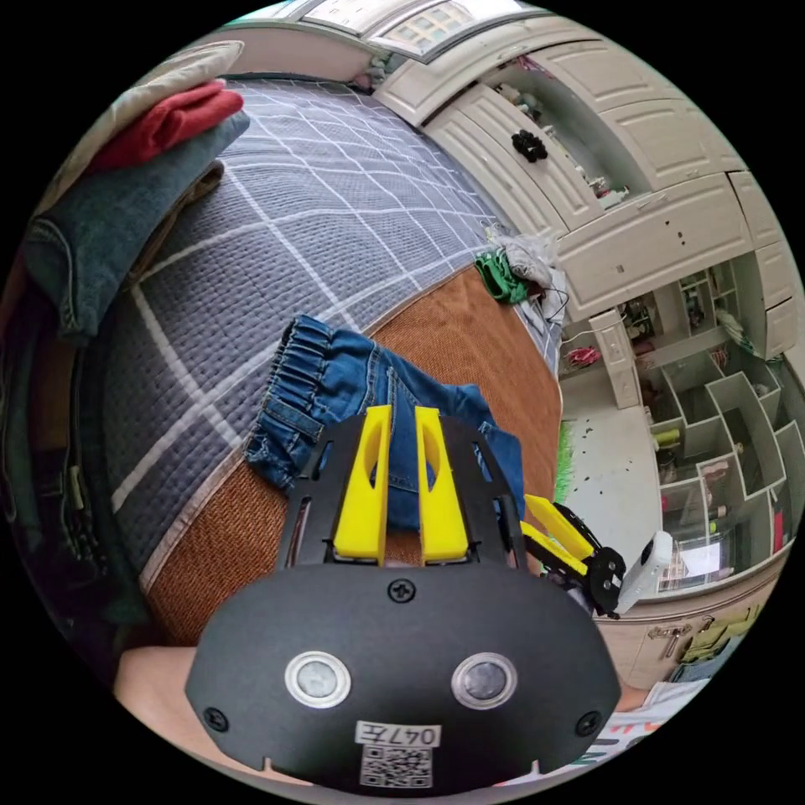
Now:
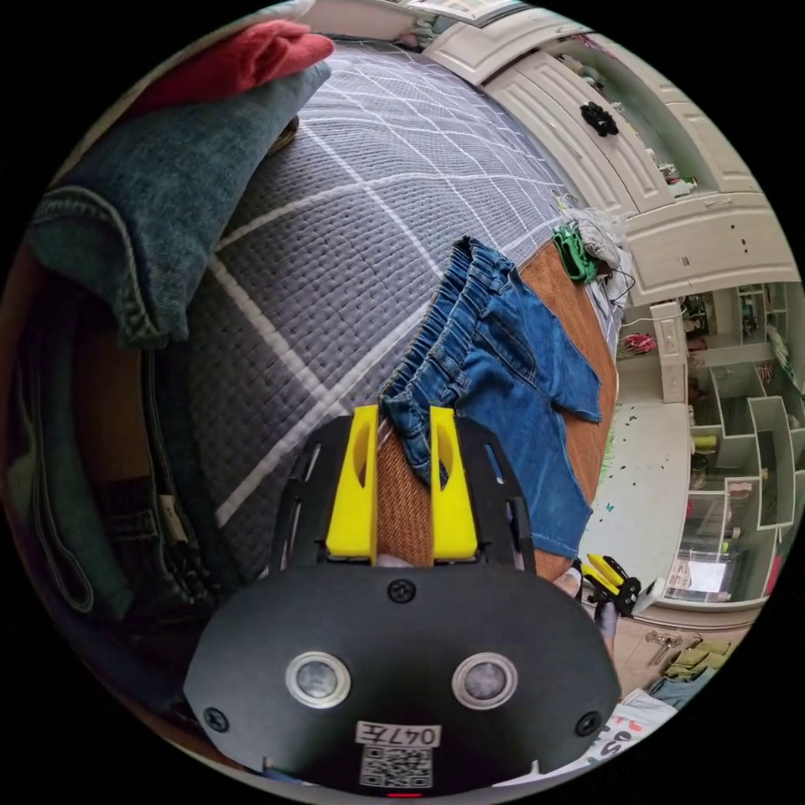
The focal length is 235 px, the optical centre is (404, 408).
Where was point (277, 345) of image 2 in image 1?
[169, 356]
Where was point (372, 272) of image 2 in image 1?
[260, 295]
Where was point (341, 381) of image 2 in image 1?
[217, 386]
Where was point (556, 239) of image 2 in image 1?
[477, 263]
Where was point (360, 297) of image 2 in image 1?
[245, 316]
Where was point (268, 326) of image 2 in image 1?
[164, 341]
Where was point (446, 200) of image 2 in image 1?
[350, 231]
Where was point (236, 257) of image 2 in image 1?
[152, 287]
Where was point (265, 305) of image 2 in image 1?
[165, 324]
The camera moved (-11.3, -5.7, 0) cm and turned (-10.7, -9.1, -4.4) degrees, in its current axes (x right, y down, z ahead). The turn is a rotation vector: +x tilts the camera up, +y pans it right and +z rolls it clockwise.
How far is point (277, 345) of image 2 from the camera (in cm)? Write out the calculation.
Match in image 1: (169, 356)
Lens distortion: too large to triangulate
Depth by eye ≈ 21.7 cm
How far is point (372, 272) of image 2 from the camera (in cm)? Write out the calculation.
Match in image 1: (260, 295)
Lens distortion: too large to triangulate
Depth by eye ≈ 28.3 cm
